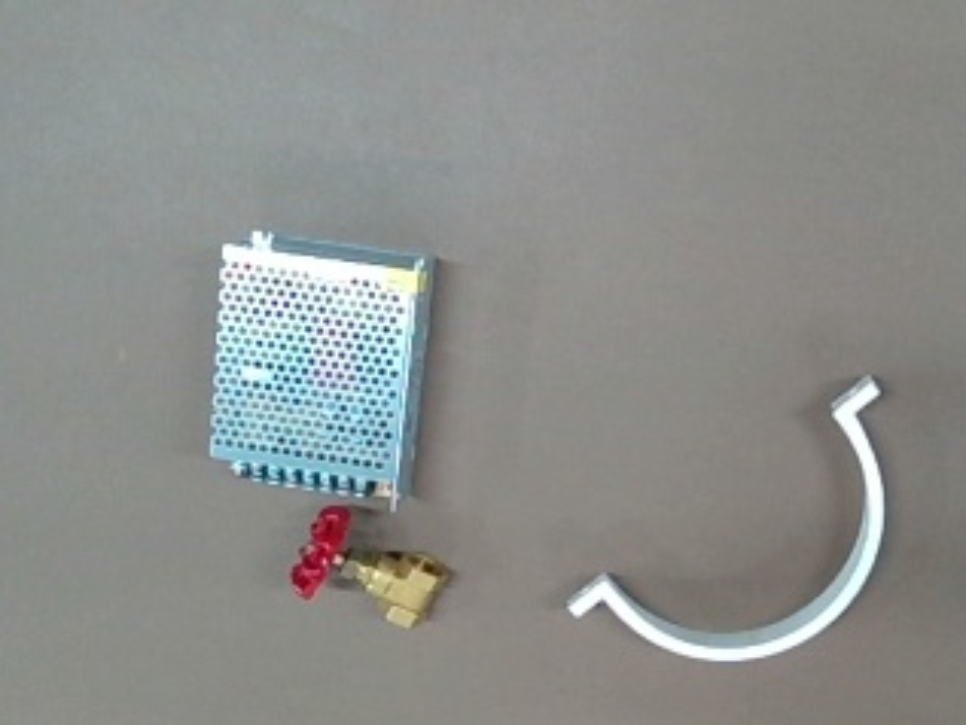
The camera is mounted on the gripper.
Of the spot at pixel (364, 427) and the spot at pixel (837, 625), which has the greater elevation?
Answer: the spot at pixel (364, 427)
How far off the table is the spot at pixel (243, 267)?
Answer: 0.037 metres
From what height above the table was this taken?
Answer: 0.618 metres
